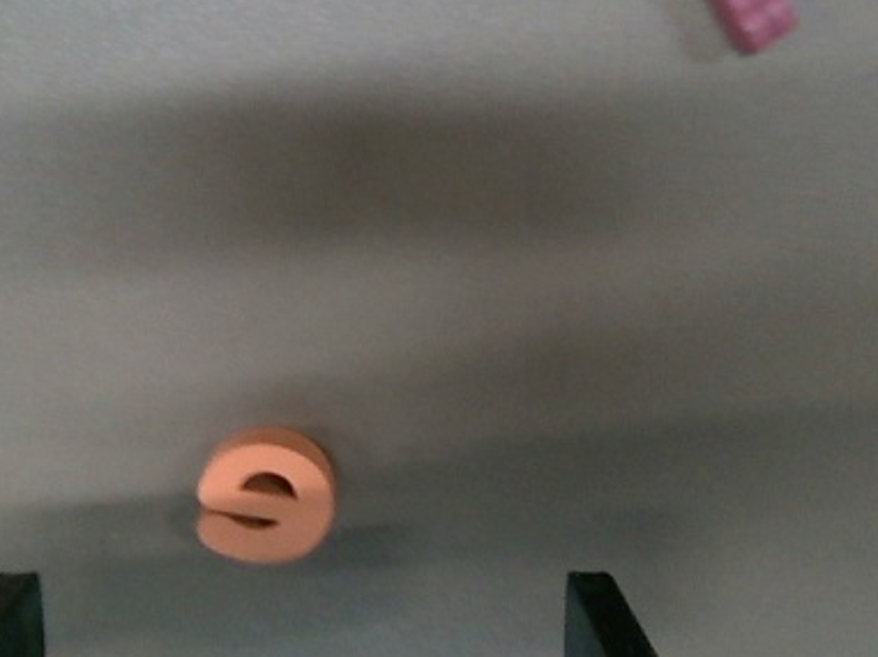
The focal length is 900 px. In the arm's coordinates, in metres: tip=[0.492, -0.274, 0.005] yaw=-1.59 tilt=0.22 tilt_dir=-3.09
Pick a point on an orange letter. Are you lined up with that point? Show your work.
Orange letter: pixel (266, 492)
Where the gripper would land: (308, 546)
Error right in the picture ≈ -0.007 m
Error up in the picture ≈ 0.015 m
Picture right, in the arm's axes = (cos(yaw), sin(yaw)) = (cos(-1.59), sin(-1.59)) = (-0.019, -1.000)
Picture up, in the arm's axes = (-sin(yaw), cos(yaw)) = (1.000, -0.019)
Move = error right * picture right + error up * picture up = -0.007 * (-0.019, -1.000) + 0.015 * (1.000, -0.019) = (0.015, 0.007) m
Goal = tip + move = (0.492, -0.274) + (0.015, 0.007) = (0.507, -0.267) m
Length of the move = sqrt(0.015^2 + 0.007^2) = 0.017 m
Lined up (within 0.02 m)? 0.017 < 0.02, so yes
